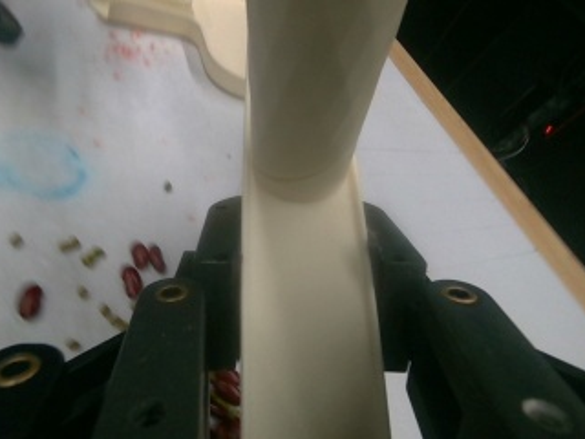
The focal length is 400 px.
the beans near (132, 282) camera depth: 186 mm
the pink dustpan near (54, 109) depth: no pink dustpan visible
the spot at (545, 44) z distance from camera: 1246 mm
